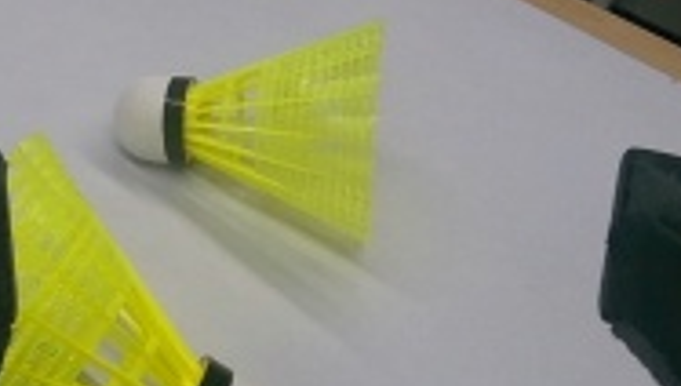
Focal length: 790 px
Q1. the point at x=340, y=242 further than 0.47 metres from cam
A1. no

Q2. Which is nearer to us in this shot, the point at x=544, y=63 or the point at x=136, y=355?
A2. the point at x=136, y=355

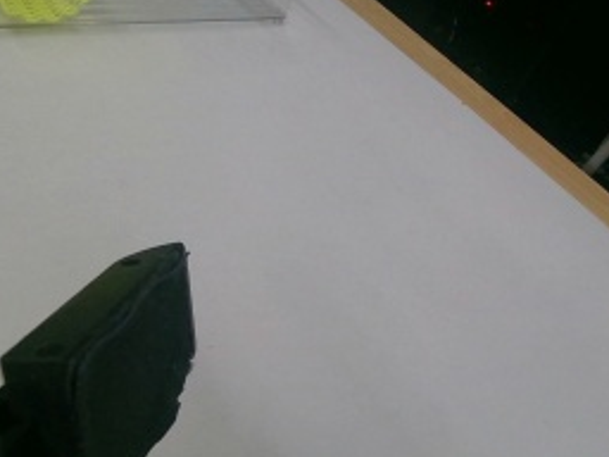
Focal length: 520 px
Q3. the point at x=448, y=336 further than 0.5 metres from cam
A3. no

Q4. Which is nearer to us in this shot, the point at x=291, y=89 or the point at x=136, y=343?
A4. the point at x=136, y=343

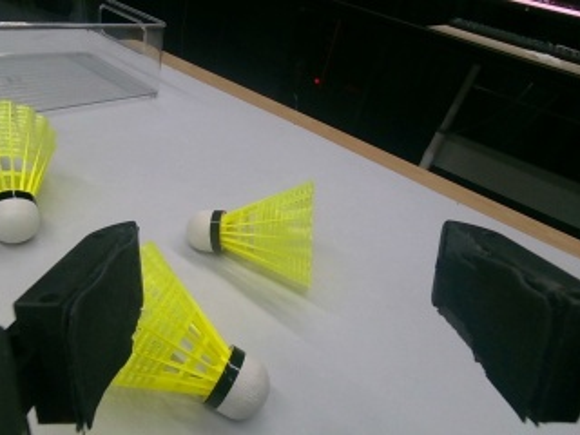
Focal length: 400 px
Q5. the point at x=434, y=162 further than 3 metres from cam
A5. no

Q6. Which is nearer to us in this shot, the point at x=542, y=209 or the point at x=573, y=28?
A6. the point at x=573, y=28

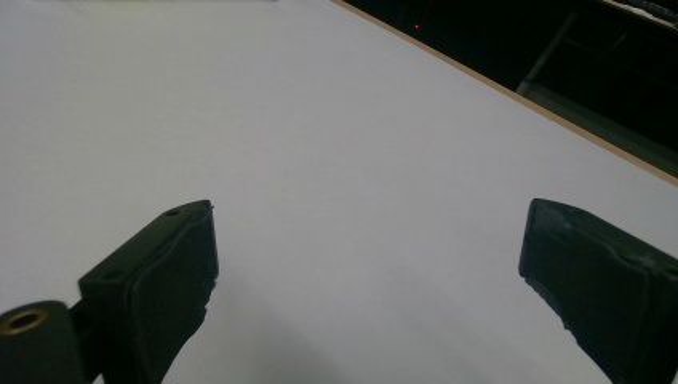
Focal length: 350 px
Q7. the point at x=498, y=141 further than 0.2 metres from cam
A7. yes

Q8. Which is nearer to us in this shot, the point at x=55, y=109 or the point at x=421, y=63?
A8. the point at x=55, y=109

